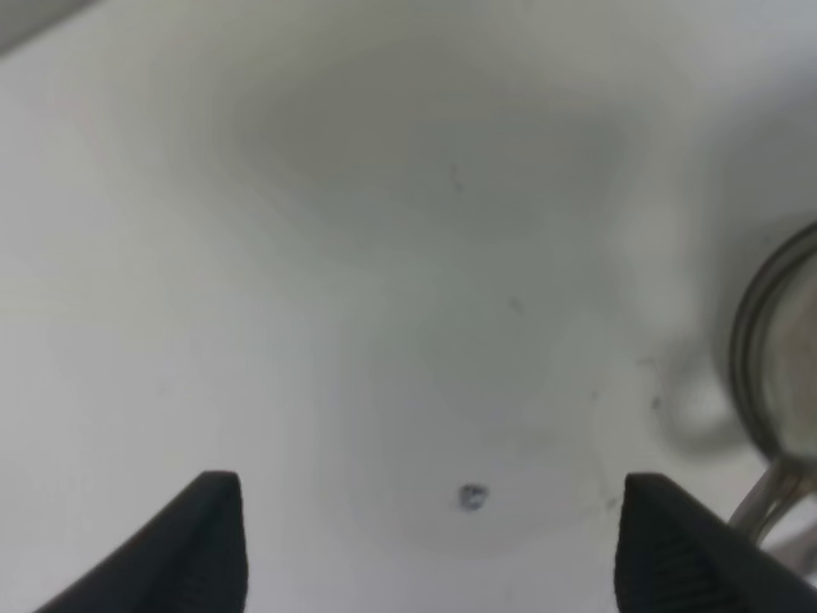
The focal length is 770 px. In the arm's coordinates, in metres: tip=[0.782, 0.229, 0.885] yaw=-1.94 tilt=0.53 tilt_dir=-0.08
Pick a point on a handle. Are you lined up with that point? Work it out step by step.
Handle: at (784, 484)
Where the gripper would land: (490, 443)
Error right in the image ≈ 0.085 m
Error up in the image ≈ -0.011 m
Image right, in the arm's axes = (cos(yaw), sin(yaw)) = (cos(-1.94), sin(-1.94)) = (-0.361, -0.933)
Image up, in the arm's axes = (-sin(yaw), cos(yaw)) = (0.933, -0.361)
Move = error right × image right + error up × image up = 0.085 × (-0.361, -0.933) + (-0.011) × (0.933, -0.361) = (-0.041, -0.075) m
New position = tip + move = (0.782, 0.229) + (-0.041, -0.075) = (0.741, 0.154) m
Length of the move = √((-0.041)² + (-0.075)²) = 0.085 m
Lined up (within 0.02 m)? 0.085 ≥ 0.02, so no
